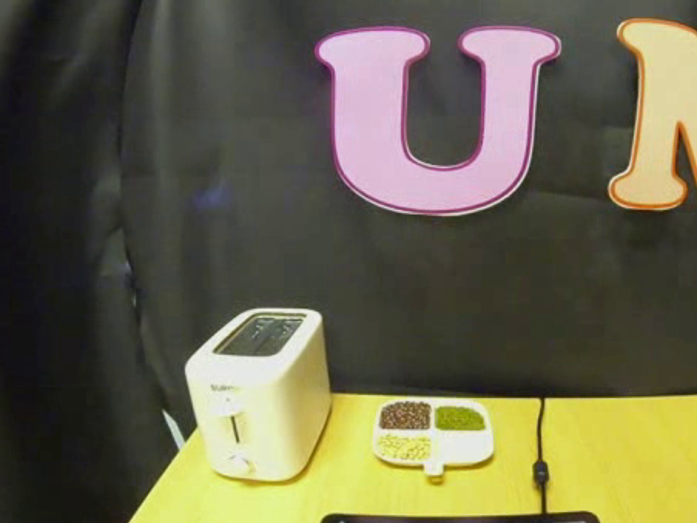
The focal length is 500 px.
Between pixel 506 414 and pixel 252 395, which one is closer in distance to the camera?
pixel 252 395

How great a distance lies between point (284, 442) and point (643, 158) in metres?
0.590

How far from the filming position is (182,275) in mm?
753

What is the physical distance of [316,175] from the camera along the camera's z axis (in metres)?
0.679

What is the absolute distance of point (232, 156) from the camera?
0.700 meters

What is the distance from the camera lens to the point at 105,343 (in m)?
0.759

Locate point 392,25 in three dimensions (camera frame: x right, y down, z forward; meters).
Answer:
(0.039, -0.365, 0.599)

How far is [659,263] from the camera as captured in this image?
583 millimetres

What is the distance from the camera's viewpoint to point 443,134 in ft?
2.027

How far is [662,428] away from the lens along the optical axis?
56.0 cm

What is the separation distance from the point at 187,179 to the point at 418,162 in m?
0.347

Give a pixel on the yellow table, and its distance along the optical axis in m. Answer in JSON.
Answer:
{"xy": [657, 465], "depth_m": 0.480}

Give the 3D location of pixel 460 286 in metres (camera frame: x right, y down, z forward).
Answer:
(0.153, 0.037, 0.663)

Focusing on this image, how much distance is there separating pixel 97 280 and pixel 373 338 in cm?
46.8

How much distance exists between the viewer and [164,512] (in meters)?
0.449

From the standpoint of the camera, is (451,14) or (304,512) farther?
(451,14)

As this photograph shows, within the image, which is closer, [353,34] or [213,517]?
[213,517]

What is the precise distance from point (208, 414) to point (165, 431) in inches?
16.24

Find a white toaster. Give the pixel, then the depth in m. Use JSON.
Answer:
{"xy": [255, 394], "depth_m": 0.489}
